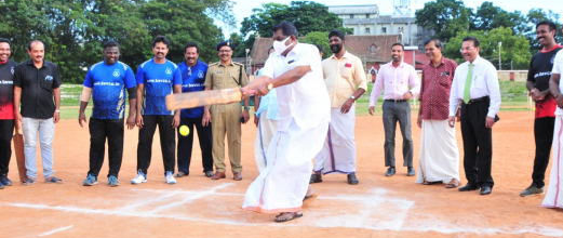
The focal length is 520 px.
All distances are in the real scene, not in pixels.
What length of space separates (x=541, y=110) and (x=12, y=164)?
8.89 metres

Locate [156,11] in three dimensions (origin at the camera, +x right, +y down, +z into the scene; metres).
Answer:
(-12.85, -11.02, 53.47)

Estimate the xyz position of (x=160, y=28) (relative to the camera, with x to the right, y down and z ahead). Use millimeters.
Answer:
(-12098, -9025, 52171)

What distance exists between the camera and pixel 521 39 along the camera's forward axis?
64.0 meters

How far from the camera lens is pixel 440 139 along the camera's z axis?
7532 millimetres

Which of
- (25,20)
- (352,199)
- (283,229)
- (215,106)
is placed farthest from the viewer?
(25,20)

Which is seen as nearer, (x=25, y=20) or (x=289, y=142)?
(x=289, y=142)

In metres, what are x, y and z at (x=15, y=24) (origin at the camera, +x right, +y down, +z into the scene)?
(-20.32, -7.23, 40.07)

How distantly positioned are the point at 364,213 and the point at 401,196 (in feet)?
3.93

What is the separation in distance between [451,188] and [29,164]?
6013mm

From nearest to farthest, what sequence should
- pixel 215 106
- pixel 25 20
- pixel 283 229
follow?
pixel 283 229 < pixel 215 106 < pixel 25 20

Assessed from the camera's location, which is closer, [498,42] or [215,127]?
[215,127]

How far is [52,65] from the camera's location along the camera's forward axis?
7873 millimetres

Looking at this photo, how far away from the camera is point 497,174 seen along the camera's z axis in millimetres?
8265

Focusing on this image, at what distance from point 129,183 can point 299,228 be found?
3701 mm

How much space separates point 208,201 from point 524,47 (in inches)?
2600

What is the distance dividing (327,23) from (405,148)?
6154 centimetres

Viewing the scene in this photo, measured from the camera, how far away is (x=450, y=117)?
23.2 feet

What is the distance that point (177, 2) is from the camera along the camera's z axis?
181 feet

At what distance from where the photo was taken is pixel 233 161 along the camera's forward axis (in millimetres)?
8179

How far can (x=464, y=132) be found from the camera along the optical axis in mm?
7047

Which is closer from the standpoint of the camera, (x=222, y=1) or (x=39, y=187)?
(x=39, y=187)

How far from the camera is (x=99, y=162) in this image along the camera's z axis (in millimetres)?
7586
